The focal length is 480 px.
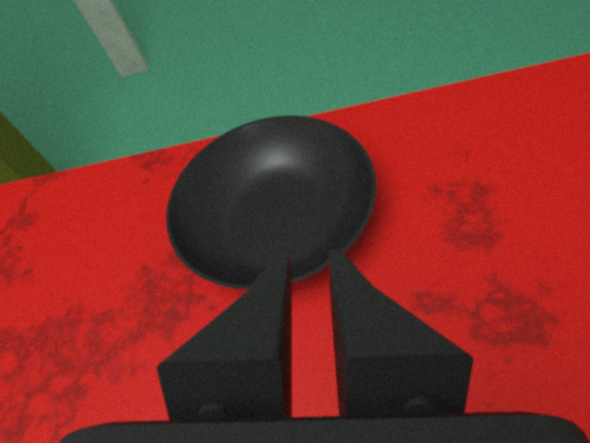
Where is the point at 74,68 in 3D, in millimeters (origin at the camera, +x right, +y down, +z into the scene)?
(-1087, -754, 2352)

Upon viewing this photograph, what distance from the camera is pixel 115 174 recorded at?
1.512ft

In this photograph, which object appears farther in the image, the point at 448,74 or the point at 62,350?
the point at 448,74

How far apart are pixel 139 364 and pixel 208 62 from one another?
1.994 meters

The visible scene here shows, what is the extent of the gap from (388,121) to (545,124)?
0.126m

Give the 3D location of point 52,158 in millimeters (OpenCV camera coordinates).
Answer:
(-1008, -262, 1991)

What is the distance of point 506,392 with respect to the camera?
28.3 cm

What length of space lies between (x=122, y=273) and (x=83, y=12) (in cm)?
194.0

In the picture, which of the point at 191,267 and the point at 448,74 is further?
the point at 448,74

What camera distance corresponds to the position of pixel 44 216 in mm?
449

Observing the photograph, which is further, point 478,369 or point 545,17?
point 545,17

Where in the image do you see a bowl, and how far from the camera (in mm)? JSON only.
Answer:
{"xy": [270, 200], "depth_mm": 398}

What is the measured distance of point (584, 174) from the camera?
0.354m

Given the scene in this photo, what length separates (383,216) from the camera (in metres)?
0.370

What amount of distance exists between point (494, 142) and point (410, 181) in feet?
0.252

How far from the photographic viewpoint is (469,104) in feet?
1.367

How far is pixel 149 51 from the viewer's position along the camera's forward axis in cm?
229.3

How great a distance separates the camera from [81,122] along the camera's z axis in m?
2.088
